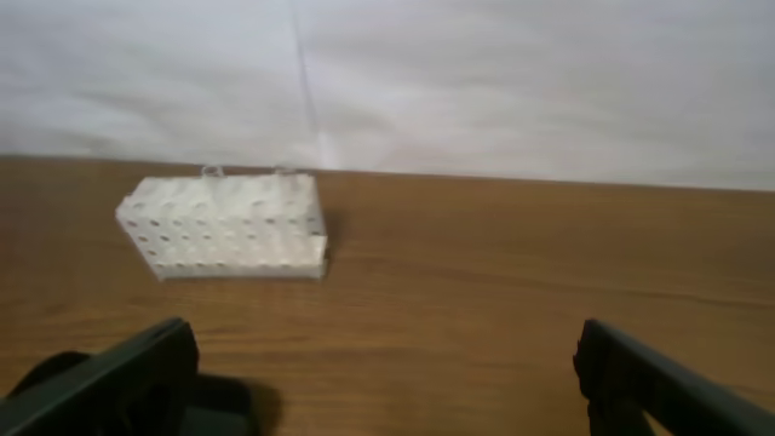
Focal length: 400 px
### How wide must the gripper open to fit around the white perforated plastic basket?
10.5 centimetres

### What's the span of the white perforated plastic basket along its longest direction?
19.4 centimetres

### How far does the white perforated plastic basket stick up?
9.3 centimetres

